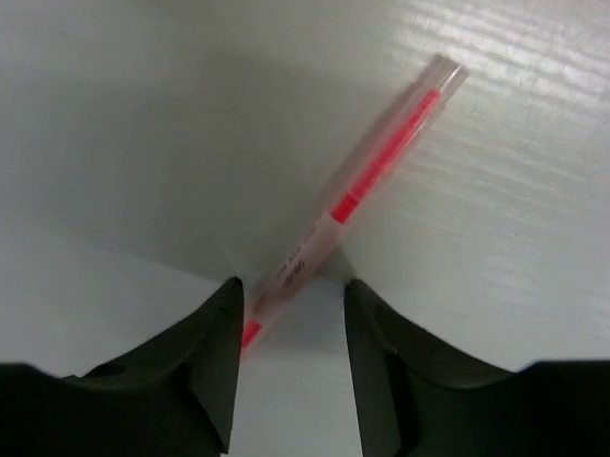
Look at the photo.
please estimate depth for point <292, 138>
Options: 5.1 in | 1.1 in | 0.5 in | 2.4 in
5.1 in
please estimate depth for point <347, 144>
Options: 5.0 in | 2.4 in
5.0 in
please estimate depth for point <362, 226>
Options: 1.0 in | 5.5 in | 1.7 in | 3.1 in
5.5 in
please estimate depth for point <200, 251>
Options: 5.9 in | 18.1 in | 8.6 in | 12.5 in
5.9 in
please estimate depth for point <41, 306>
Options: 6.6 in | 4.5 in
6.6 in
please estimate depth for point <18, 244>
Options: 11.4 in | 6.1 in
6.1 in
